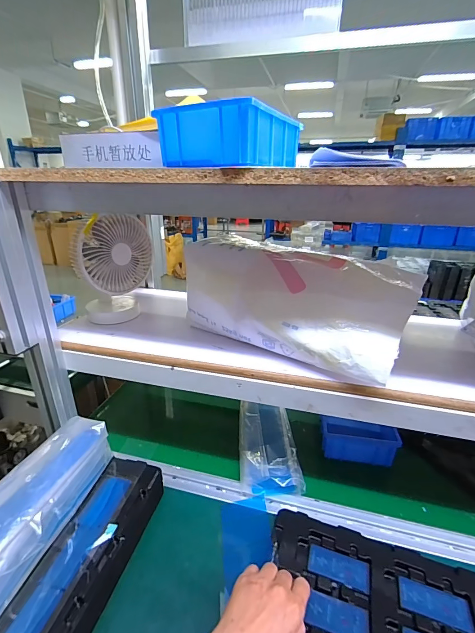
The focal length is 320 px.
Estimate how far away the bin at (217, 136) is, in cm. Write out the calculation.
Edges: (158, 132), (300, 132)
Actual size ≈ 19.4 cm
Apparent size = 300 − 158 = 142 px
Distance = focal length × actual size / apparent size = 320 × 19.4 / 142 = 43.7 cm
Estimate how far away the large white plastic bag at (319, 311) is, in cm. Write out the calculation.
Edges: (184, 254), (405, 326)
Actual size ≈ 38.5 cm
Apparent size = √((405 − 184)² + (326 − 254)²) = 232 px
Distance = focal length × actual size / apparent size = 320 × 38.5 / 232 = 53.1 cm
